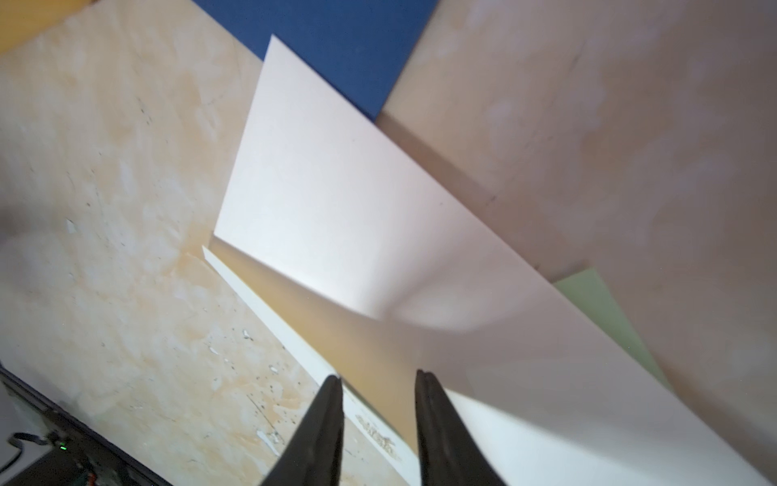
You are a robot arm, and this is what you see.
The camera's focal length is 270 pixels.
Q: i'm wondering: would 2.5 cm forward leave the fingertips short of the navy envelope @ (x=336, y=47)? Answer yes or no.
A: Yes
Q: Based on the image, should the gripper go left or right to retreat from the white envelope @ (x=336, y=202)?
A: Right
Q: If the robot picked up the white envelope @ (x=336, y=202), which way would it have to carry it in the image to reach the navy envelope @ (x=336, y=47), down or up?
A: Up
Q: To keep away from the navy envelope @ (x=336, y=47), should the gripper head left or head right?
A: Right
